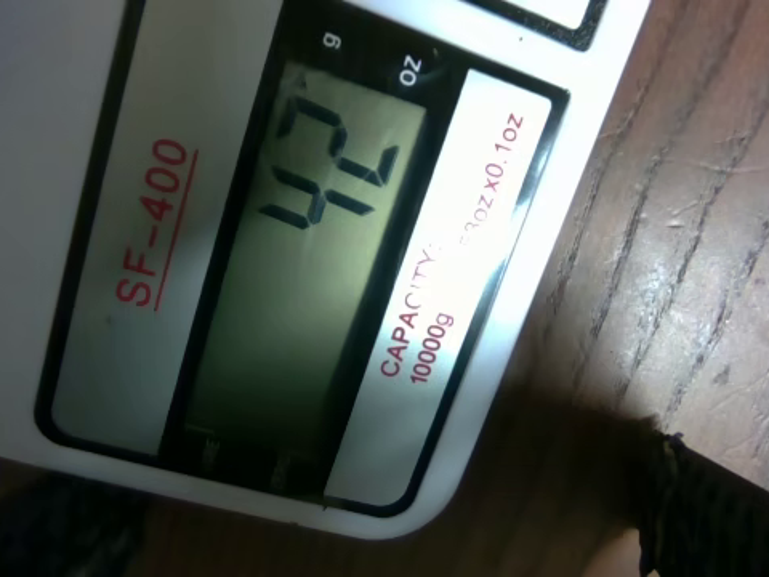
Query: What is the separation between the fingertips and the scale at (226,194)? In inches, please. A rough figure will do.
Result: 2 inches
